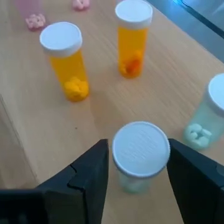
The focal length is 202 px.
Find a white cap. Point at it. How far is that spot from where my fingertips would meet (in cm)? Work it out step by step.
Where the fingertips would meet: at (140, 146), depth ≈ 10.9 cm
White cap: at (140, 147), depth ≈ 9.0 cm
Forward = object depth - fingertip depth = 9.0 - 10.9 = -1.9 cm
Right of the fingertips ≈ -0.2 cm
Down from the fingertips ≈ -0.3 cm
Total distance = √(forward² + right² + down²) = √((-1.9)² + (-0.2)² + (-0.3)²) = 1.9 cm
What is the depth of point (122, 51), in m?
0.167
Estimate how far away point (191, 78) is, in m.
0.192
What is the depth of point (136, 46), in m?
0.161
